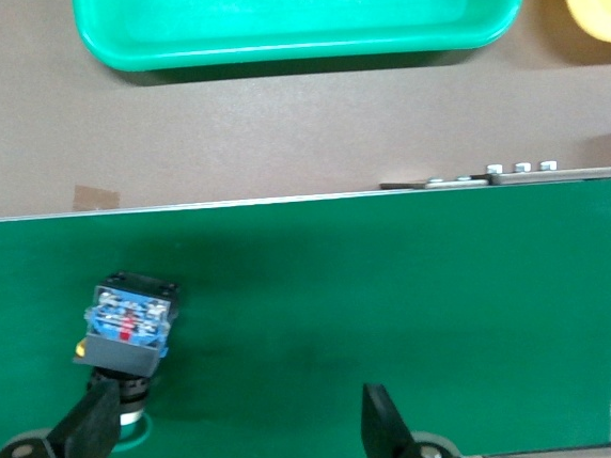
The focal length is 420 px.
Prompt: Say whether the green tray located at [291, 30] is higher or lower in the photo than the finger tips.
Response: higher

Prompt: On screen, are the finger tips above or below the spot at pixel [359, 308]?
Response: below

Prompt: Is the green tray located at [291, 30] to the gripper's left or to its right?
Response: right

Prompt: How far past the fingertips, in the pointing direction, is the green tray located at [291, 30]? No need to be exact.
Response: about 11 cm

